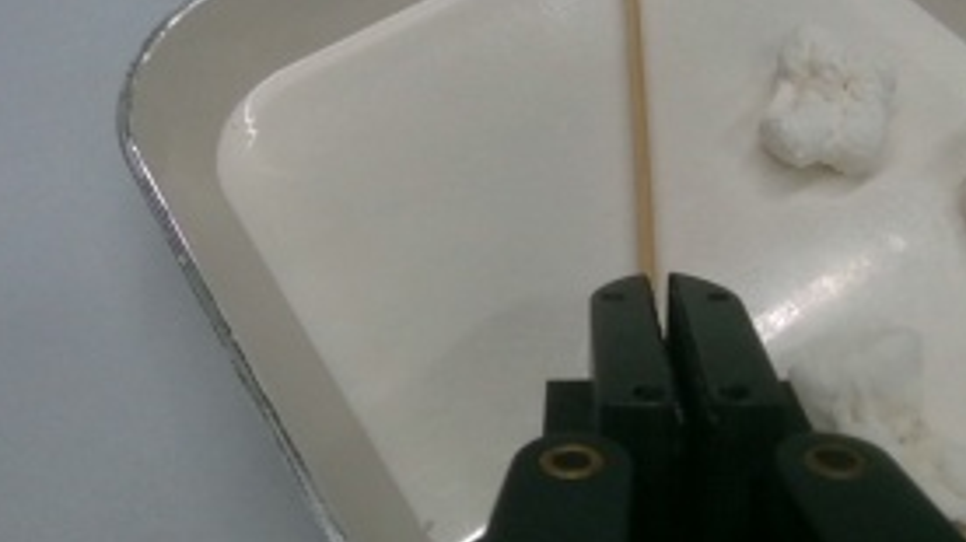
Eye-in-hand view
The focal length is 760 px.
In the real world, how wide is the white cotton wad at (824, 120)? In cm, please.

approximately 2 cm

how far apart the white tray at (386, 176) and the white cotton wad at (824, 120)
In cm, please.

approximately 8 cm

